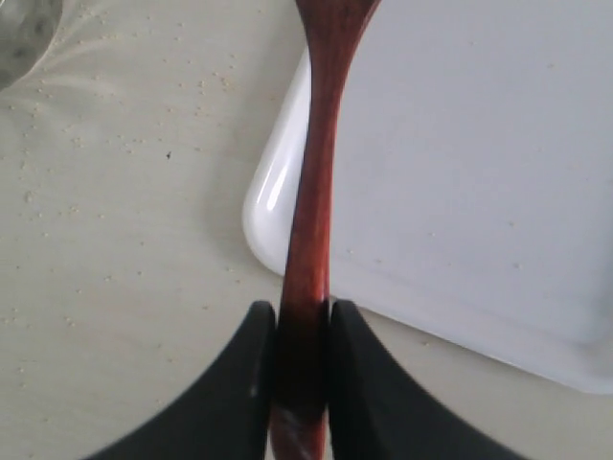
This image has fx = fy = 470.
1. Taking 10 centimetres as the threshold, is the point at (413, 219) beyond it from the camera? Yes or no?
Yes.
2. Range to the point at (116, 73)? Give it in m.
0.280
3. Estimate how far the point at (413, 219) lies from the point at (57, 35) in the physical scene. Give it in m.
0.234
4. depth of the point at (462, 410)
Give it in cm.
21.5
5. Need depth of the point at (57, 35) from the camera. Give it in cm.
28.5
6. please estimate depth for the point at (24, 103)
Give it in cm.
28.4
